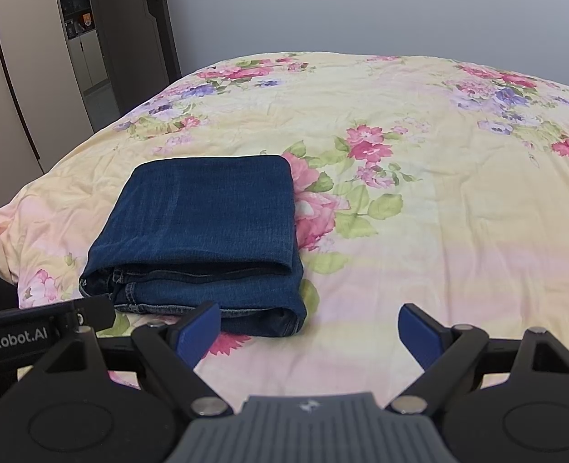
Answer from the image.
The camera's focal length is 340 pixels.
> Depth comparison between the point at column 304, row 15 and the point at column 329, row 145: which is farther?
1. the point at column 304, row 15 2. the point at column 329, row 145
1
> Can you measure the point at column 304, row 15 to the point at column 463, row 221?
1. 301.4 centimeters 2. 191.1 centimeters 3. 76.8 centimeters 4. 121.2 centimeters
2
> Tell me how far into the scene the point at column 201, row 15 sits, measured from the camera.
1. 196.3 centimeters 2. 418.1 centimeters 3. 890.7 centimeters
1
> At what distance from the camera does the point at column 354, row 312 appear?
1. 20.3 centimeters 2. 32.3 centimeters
2
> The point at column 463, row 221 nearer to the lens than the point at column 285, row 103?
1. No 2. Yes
2
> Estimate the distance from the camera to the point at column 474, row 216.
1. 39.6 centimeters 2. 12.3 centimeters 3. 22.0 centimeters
1
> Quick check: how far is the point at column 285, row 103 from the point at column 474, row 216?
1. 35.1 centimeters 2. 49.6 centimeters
2
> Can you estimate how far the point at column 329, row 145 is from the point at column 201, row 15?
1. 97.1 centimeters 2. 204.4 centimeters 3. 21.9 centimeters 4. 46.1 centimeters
2
